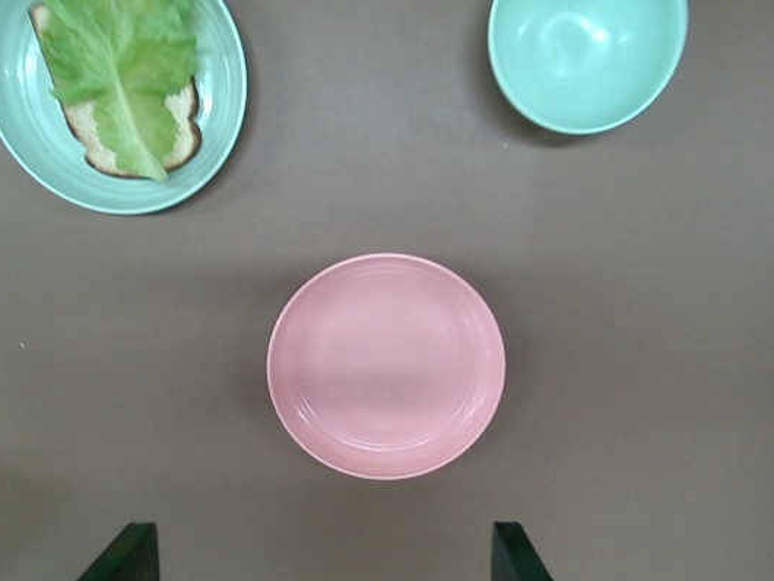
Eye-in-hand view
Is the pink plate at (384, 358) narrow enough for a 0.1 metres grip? No
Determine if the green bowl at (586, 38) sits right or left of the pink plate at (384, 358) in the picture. Right
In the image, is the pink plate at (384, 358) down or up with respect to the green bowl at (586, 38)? Down
